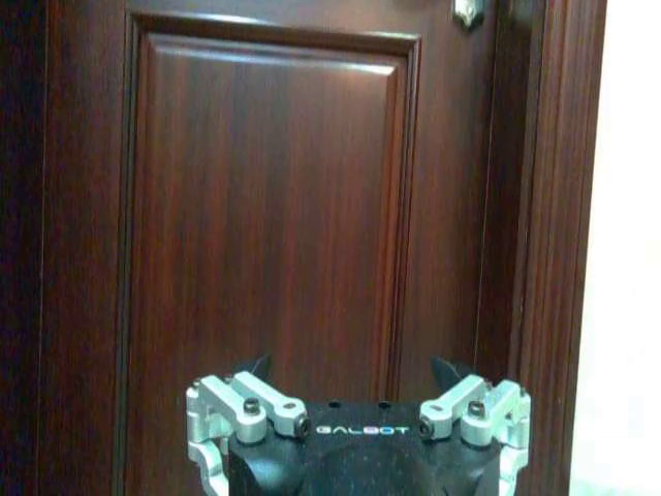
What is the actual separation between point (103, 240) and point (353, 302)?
40.5 cm

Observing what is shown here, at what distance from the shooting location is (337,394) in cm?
54.8

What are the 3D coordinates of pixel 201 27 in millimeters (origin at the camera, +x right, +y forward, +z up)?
(-209, 515, 262)

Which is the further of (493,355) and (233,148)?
(233,148)

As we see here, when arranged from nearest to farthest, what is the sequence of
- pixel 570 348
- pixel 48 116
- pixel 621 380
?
pixel 570 348 → pixel 621 380 → pixel 48 116

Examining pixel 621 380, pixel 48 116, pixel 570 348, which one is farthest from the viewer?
pixel 48 116

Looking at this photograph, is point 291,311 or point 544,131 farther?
point 291,311

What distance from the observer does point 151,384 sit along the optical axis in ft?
1.794

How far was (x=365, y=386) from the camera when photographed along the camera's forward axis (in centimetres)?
54.8

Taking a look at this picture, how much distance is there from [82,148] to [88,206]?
2.67 inches

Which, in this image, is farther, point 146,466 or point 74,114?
point 146,466

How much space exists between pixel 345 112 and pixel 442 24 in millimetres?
182

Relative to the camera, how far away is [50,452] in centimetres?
53.1

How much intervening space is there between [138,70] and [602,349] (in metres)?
0.737

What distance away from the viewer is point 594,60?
40.1cm

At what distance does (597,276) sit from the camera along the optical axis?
17.17 inches

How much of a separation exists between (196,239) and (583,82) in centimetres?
55.7

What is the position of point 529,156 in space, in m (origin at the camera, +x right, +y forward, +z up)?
(0.246, 0.425, 0.091)

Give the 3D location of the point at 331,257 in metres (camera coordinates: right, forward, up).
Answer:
(-0.008, 0.538, -0.007)

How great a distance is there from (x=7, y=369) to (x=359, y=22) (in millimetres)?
644

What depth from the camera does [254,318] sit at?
54.3 centimetres

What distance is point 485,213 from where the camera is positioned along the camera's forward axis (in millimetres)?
518

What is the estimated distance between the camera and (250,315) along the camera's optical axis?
0.543m
